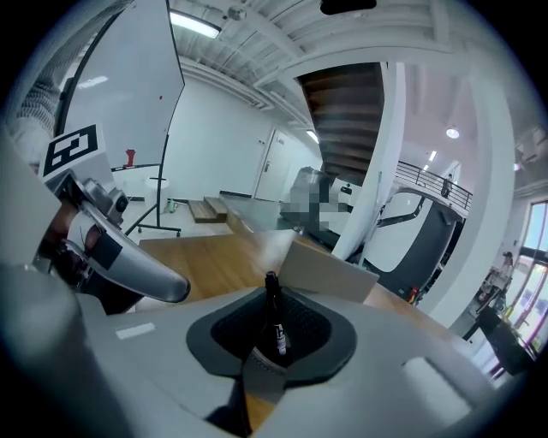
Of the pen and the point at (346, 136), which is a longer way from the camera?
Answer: point at (346, 136)
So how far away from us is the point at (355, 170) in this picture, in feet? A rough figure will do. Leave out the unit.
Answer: 7
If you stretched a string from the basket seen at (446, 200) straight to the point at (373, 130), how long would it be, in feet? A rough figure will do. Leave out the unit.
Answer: not in view
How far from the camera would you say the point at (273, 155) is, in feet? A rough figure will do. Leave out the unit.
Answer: 11
